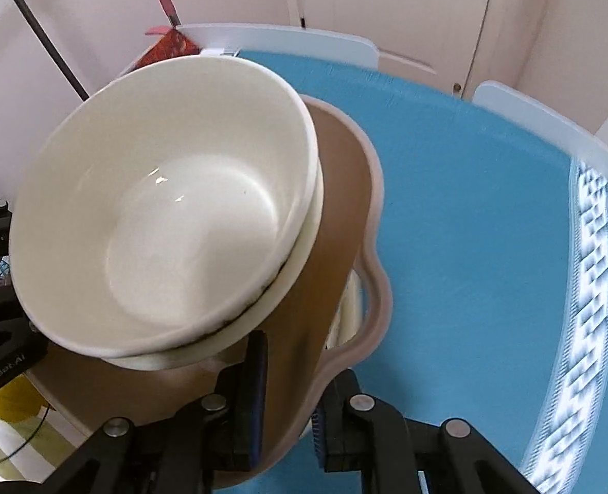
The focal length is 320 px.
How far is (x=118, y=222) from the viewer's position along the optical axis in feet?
0.417

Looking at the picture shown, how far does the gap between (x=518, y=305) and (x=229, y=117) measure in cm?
19.9

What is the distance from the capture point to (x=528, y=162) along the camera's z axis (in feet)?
0.692

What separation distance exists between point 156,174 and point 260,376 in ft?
0.344

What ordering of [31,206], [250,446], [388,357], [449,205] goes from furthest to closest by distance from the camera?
[449,205] > [388,357] > [31,206] > [250,446]

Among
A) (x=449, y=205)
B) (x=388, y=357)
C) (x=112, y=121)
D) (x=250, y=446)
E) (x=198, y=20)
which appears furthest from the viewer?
(x=198, y=20)

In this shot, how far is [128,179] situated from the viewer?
129mm

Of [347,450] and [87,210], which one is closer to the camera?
[347,450]

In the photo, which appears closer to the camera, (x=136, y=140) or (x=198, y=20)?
(x=136, y=140)

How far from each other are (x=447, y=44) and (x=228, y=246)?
1.233 meters

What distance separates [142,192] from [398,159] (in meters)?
0.172

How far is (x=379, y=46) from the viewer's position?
1058 mm

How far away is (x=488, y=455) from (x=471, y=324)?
0.415 feet

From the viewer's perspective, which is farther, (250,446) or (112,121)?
(112,121)

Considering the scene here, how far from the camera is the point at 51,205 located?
97mm

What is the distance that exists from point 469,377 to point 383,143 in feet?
0.562

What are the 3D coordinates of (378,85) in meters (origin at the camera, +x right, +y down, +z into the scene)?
(0.069, -0.145, 0.251)

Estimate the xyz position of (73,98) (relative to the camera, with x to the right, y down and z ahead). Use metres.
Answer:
(-0.501, -0.339, 0.500)

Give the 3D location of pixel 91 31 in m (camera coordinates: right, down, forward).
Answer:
(-0.450, -0.483, 0.445)

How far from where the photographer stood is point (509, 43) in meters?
0.758

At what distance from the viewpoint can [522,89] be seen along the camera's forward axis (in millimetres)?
754

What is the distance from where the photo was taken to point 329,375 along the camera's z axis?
0.276ft

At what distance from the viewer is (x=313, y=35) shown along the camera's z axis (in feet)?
0.844
